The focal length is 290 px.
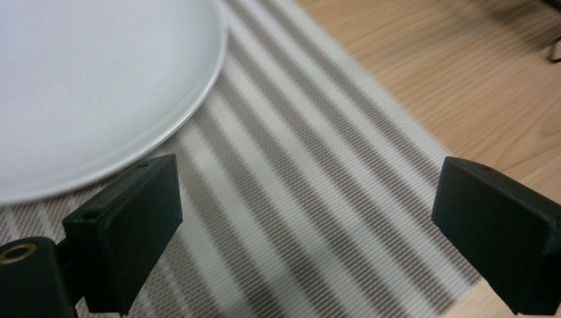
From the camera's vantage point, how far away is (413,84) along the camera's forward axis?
193 millimetres

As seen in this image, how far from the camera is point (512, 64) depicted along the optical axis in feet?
0.688

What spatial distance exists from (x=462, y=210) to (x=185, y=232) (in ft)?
0.373

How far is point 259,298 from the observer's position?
4.95 inches

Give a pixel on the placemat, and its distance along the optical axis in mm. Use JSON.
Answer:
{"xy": [318, 164], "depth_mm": 159}

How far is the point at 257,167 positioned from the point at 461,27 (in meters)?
0.203

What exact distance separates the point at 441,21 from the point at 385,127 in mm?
123

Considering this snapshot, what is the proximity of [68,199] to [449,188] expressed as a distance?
6.48 inches

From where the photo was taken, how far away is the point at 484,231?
7.2cm

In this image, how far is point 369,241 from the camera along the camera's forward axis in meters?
0.141

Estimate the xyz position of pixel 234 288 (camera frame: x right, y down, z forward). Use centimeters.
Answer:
(-2.0, 5.8, 12.7)

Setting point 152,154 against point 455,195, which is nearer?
point 455,195

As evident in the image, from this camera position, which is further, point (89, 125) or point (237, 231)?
point (89, 125)

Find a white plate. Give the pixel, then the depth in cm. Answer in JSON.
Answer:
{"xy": [99, 85], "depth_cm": 17.2}

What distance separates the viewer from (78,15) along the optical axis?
0.198m

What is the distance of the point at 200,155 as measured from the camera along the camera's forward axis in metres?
0.156

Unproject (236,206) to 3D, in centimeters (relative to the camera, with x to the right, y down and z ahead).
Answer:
(-2.2, 2.4, 14.5)

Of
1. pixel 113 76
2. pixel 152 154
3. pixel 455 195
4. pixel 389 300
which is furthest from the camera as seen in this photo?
pixel 113 76

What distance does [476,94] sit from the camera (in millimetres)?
193
